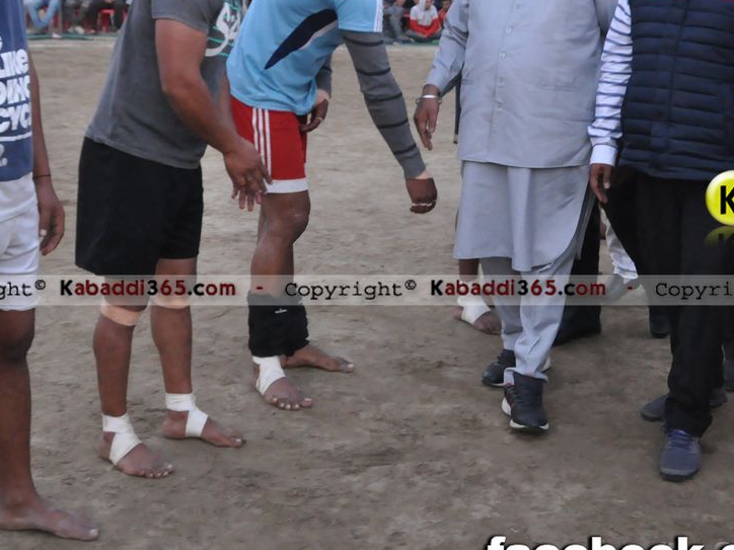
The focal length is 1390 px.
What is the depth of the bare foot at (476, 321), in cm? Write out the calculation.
Endpoints: (456, 318), (498, 318)
True size ≈ 15.8 cm
Size in the image = 498 - 456 = 42 px
Distance = focal length * true size / size in the image = 1390 * 15.8 / 42 = 522.9 cm
